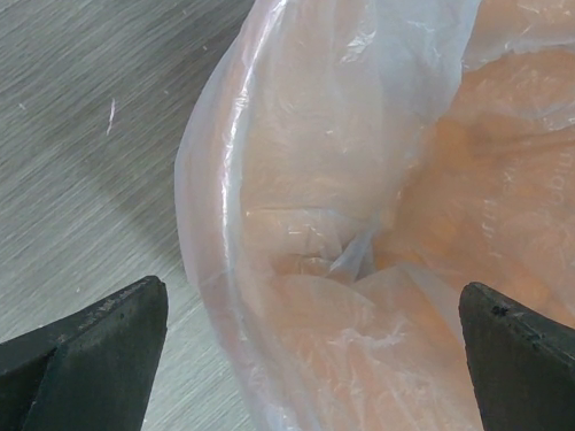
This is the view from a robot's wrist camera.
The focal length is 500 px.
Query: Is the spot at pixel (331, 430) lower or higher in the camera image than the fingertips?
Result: lower
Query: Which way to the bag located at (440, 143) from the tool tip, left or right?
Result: right
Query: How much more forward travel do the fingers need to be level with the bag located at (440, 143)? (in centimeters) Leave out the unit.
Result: 20.6
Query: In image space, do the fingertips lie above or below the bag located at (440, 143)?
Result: below
